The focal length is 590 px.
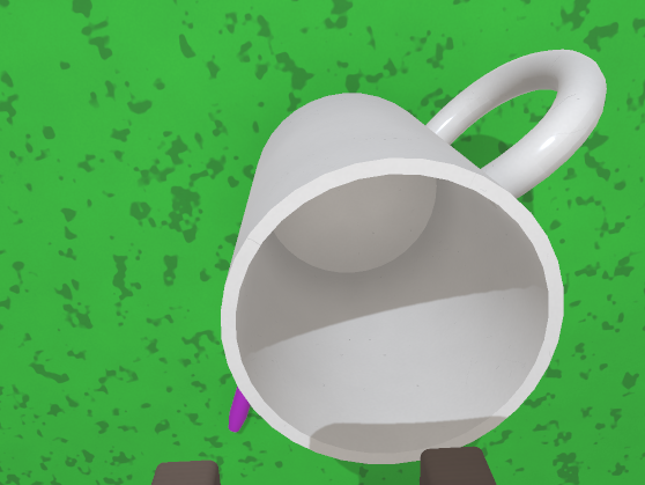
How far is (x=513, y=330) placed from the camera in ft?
0.45

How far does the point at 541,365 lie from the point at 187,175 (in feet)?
0.46

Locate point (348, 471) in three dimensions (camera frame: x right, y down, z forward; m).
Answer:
(0.012, 0.103, 0.263)

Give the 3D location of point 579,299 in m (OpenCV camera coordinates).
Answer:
(0.103, 0.023, 0.237)

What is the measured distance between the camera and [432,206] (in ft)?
0.71

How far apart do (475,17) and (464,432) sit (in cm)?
13.7

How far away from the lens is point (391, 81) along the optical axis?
0.671ft

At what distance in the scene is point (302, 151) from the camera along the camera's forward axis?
5.38 inches

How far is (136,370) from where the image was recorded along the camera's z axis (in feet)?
0.79

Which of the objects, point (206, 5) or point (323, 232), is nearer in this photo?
point (206, 5)

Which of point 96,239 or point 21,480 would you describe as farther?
point 21,480

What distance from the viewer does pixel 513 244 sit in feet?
0.44

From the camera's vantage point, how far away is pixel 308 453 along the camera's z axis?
25.9 centimetres

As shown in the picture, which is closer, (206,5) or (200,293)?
(206,5)

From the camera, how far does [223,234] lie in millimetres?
221

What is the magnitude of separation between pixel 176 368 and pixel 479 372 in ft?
0.47

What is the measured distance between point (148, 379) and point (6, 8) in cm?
14.6
